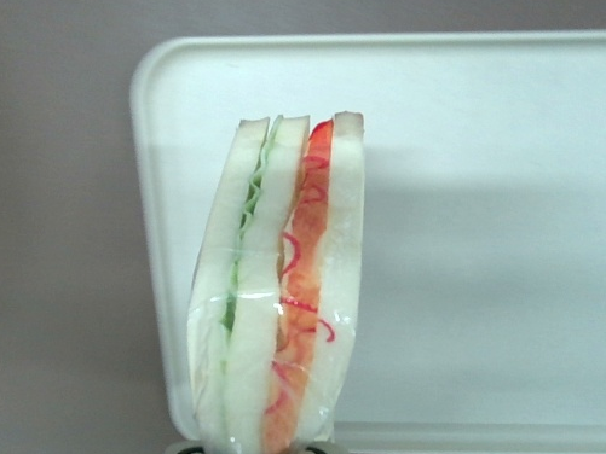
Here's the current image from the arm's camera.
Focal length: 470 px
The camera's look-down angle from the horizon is 76 deg.
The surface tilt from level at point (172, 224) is 2 deg.
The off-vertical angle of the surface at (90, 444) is 90 deg.
